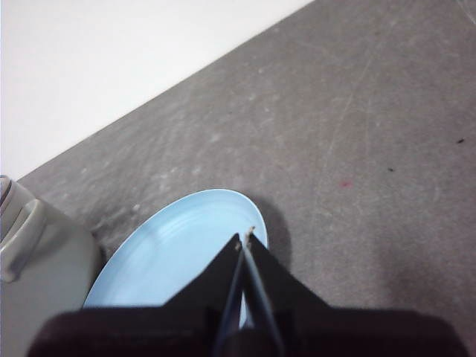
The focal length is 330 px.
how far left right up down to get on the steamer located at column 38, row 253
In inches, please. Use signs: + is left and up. [7.1, -3.8]
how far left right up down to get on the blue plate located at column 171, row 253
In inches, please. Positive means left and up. [2.9, -5.0]
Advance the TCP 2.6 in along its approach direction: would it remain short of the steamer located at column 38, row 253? yes
